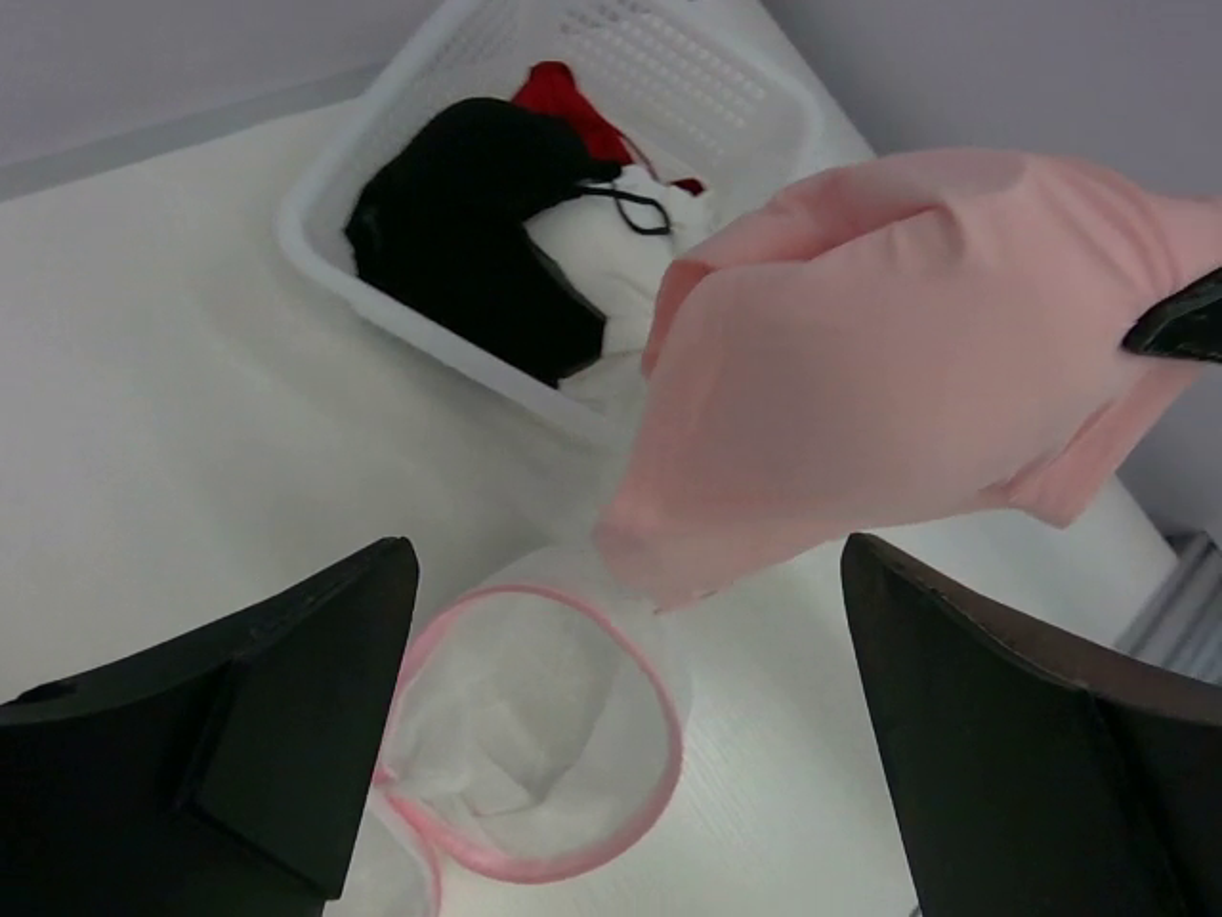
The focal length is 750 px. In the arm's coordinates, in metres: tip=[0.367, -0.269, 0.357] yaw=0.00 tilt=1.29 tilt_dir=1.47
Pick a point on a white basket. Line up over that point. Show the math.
White basket: pixel (316, 220)
Where the gripper would land: (440, 698)
Offset right in the image ≈ -0.105 m
Offset up in the image ≈ 0.240 m
Image right, in the arm's axes = (cos(yaw), sin(yaw)) = (cos(0.00), sin(0.00)) = (1.000, 0.000)
Image up, in the arm's axes = (-sin(yaw), cos(yaw)) = (0.000, 1.000)
Move = offset right · image right + offset up · image up = -0.105 · (1.000, 0.000) + 0.240 · (0.000, 1.000) = (-0.105, 0.240) m
New position = tip + move = (0.367, -0.269) + (-0.105, 0.240) = (0.262, -0.029) m
Length of the move = √((-0.105)² + 0.240²) = 0.262 m
Lined up to begin with (within 0.02 m)? 0.262 ≥ 0.02, so no
